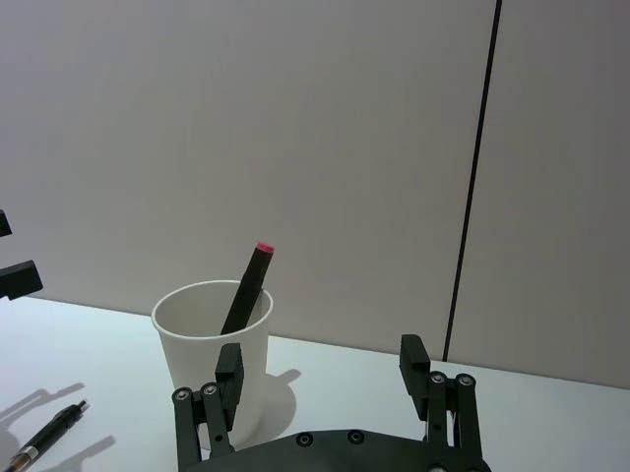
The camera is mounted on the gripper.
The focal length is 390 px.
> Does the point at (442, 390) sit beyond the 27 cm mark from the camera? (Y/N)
N
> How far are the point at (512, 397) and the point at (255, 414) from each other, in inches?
around 9.0 in
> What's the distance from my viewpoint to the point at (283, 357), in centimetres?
around 40.9 cm
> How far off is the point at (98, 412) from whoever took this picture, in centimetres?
around 34.4 cm
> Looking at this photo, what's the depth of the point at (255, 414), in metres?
around 0.306 m
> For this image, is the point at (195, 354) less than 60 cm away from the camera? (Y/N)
Y
